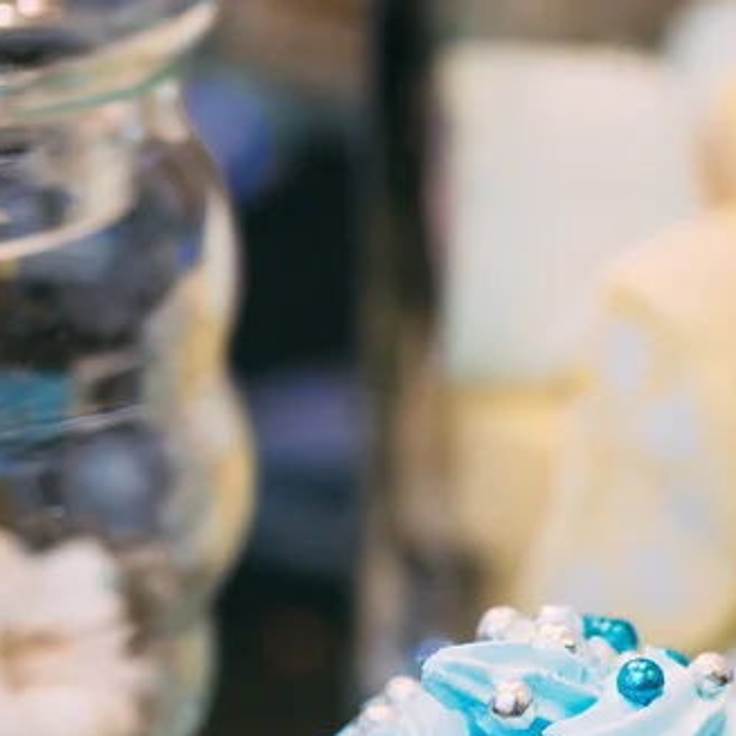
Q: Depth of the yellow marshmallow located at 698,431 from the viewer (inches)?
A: Roughly 16.9 inches.
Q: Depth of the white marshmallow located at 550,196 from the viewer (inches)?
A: Roughly 18.9 inches.
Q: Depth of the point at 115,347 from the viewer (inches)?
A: Roughly 15.4 inches.
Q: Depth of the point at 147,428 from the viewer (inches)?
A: Roughly 15.6 inches.
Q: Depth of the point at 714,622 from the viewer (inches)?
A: Roughly 17.2 inches.
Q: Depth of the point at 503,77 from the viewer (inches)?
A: Roughly 19.3 inches.
